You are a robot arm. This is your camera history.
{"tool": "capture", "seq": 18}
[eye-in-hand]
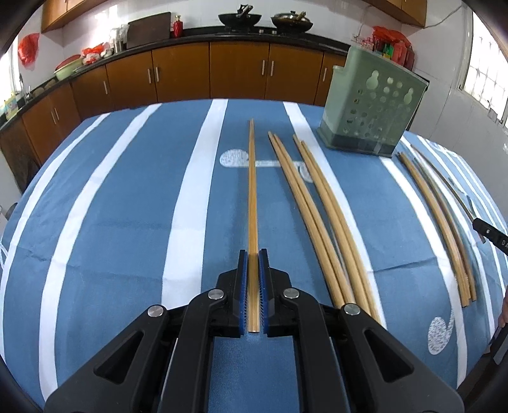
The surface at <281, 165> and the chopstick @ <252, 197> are 0.064 meters apart.
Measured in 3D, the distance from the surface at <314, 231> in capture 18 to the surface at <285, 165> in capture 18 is 0.081 meters.
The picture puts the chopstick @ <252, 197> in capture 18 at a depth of 0.161 meters.
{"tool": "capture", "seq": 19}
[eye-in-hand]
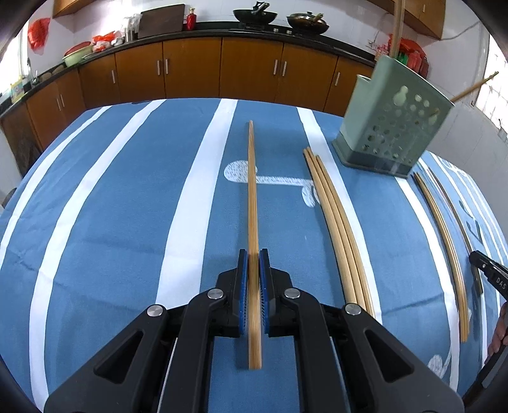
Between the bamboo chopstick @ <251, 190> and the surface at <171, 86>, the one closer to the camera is the bamboo chopstick @ <251, 190>.
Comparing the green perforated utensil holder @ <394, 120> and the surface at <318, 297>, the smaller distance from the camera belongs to the surface at <318, 297>.
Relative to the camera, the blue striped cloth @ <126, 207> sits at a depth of 0.144 meters.
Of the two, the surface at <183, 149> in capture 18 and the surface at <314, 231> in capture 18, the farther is the surface at <183, 149> in capture 18.
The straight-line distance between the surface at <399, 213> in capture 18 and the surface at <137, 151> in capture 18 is 0.322 meters.
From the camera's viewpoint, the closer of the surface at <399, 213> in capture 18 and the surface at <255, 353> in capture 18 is the surface at <255, 353> in capture 18.
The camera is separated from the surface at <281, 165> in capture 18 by 0.205 meters.
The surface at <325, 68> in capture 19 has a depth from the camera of 1.007 meters.
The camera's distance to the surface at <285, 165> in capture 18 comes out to 0.200 meters.
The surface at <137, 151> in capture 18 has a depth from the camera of 0.211 meters.
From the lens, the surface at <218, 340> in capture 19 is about 0.094 meters away.
